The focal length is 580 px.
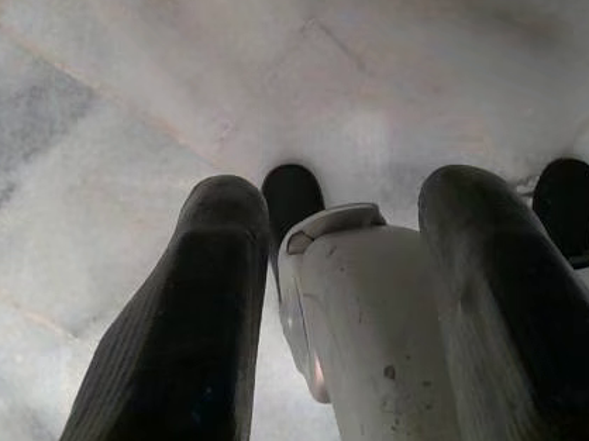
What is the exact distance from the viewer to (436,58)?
624mm

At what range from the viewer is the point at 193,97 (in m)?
0.623

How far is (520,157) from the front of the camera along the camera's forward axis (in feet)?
2.113

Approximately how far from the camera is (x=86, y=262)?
0.647 metres

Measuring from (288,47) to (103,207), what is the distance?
269 millimetres

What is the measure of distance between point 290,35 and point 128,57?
0.177 meters

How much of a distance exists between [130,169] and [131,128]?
45 millimetres

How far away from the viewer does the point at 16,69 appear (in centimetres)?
61.4

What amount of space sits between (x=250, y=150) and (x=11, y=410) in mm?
399

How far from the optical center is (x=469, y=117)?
0.635 meters

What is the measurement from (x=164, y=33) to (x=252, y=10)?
0.326 ft

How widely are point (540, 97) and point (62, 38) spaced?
0.532 metres

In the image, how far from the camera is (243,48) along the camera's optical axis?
2.023ft

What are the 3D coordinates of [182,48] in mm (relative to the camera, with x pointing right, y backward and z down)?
(-122, -615, -187)

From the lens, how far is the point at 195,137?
2.064ft

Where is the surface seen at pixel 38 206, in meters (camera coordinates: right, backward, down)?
(-0.281, -0.637, -0.016)

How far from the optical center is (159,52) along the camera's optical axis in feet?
2.017

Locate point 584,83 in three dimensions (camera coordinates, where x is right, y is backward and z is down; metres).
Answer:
(0.329, -0.635, -0.155)
